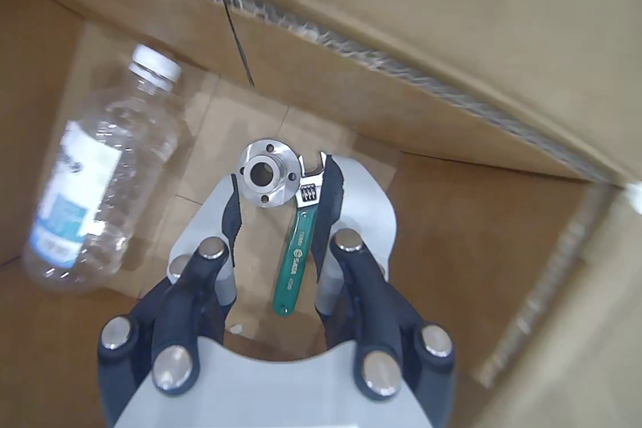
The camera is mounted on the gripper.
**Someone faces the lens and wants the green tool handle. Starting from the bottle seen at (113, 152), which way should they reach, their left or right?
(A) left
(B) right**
A

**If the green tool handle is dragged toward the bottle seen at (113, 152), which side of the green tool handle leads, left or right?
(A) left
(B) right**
A

